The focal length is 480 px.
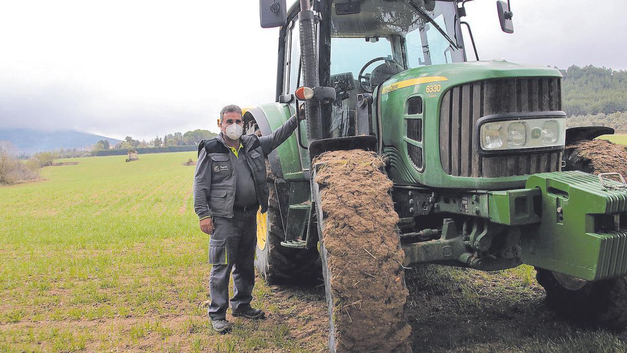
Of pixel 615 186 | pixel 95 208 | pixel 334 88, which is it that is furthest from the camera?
pixel 95 208

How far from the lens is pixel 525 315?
13.3 feet

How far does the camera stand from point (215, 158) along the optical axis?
398cm

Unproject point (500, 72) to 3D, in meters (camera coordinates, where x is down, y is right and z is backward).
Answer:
(-0.65, 1.16, -2.99)

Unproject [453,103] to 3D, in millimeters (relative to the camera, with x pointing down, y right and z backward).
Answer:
(-471, 906, -3117)

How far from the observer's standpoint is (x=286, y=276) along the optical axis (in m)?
4.99

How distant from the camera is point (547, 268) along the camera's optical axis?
2.93 meters

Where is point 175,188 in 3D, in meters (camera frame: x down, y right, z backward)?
(0.62, -7.08, -24.75)

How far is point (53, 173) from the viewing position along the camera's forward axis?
49812 millimetres

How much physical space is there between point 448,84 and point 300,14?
49.5 inches

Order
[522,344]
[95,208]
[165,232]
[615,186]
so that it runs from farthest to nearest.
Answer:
[95,208]
[165,232]
[522,344]
[615,186]

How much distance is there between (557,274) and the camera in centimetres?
352

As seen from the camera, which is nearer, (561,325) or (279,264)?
(561,325)

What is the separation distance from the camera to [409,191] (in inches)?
143

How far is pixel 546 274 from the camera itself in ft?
13.5

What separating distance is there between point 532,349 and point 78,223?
11605 mm

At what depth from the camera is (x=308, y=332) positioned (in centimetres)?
390

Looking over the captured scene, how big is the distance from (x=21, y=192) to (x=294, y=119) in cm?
2742

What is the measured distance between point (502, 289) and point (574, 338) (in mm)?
1311

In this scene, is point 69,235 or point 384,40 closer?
point 384,40

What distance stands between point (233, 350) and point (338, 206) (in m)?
1.53

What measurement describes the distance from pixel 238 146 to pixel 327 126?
0.79m

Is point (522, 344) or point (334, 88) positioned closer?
point (522, 344)
